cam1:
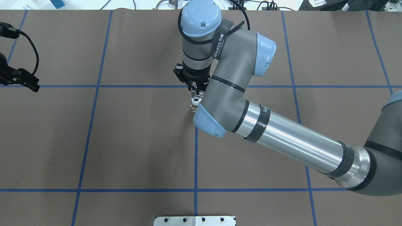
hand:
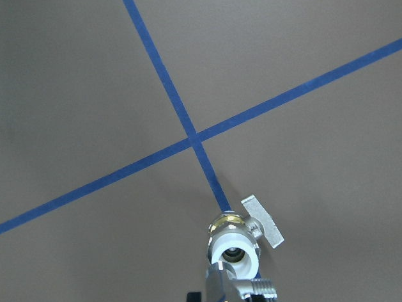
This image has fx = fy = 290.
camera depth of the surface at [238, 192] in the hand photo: 30.2 cm
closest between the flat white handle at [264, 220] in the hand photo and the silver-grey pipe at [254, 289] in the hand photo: the silver-grey pipe
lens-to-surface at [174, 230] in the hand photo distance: 30.8 cm
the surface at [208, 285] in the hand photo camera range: 17.3 cm
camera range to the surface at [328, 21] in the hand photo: 28.9 cm
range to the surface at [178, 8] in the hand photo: 29.9 cm
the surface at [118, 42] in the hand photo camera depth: 30.4 cm
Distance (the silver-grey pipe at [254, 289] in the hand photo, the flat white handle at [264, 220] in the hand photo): 9.6 cm
